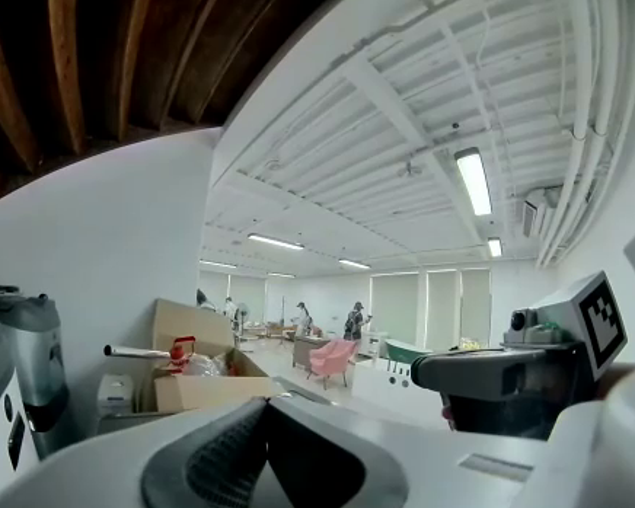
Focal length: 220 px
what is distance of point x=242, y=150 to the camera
Point x=242, y=150 sits 68.0 in from the camera.
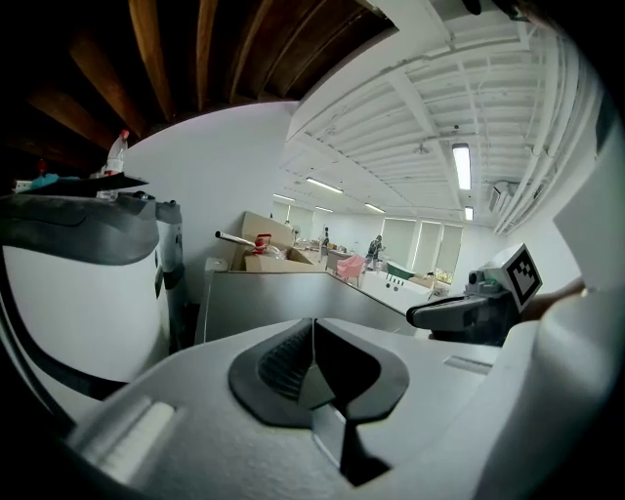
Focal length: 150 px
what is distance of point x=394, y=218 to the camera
Point x=394, y=218 sits 219.2 in from the camera.
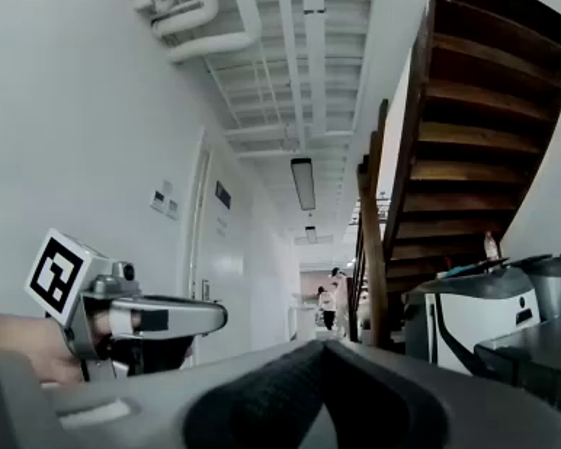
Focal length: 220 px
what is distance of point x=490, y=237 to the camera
Point x=490, y=237 sits 34.7 in from the camera.
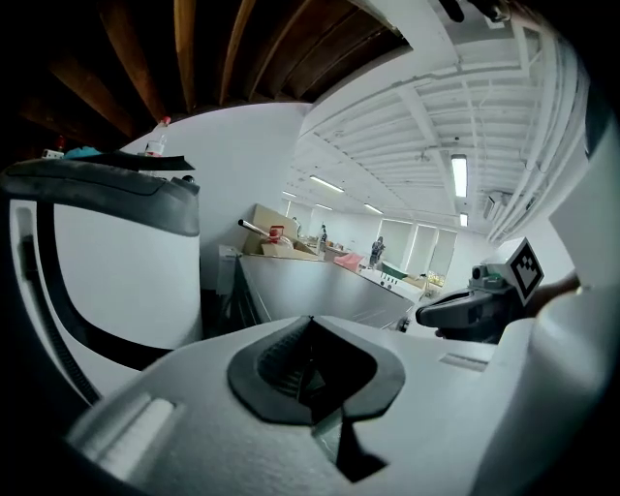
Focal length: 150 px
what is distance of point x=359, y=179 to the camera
Point x=359, y=179 sits 142.3 in from the camera.
